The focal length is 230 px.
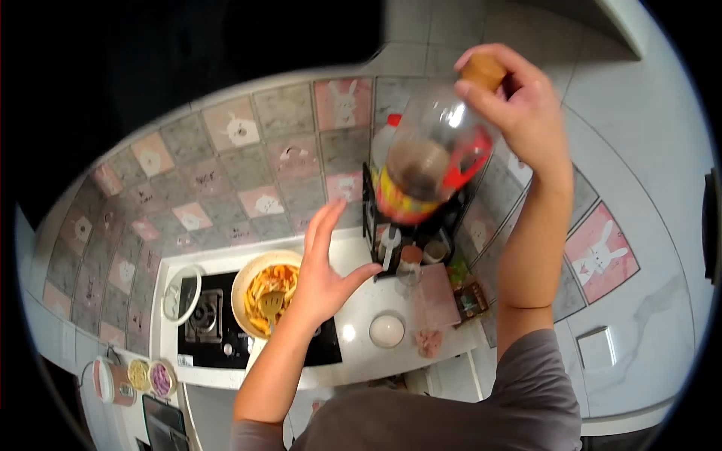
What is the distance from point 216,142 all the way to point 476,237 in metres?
0.82

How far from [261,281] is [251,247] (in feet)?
0.78

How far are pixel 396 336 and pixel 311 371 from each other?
0.31m

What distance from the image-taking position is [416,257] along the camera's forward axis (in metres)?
0.82

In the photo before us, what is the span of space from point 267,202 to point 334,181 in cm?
24.1

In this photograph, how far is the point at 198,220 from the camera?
2.277ft

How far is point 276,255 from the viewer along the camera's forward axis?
76.3cm

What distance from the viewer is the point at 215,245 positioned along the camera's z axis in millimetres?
838

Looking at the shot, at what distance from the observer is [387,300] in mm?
810

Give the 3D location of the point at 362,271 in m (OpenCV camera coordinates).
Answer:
(-0.007, 0.056, 0.286)

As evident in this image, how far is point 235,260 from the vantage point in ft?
2.92

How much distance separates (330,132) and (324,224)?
40.2 cm

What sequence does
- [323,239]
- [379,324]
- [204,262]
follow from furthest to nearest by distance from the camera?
[204,262] > [379,324] > [323,239]

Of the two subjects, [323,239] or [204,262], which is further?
[204,262]

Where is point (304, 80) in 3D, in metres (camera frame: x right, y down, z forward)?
(-0.149, -0.339, 0.445)

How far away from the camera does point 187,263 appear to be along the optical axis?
82.5 cm

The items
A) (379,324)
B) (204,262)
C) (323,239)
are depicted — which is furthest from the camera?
(204,262)

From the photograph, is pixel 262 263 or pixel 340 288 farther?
pixel 262 263

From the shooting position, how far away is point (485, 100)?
14.3 cm

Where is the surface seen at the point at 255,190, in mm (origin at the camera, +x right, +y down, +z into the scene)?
(-361, -114, 670)

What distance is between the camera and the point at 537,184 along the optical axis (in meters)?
0.18

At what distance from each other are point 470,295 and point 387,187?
0.60 m
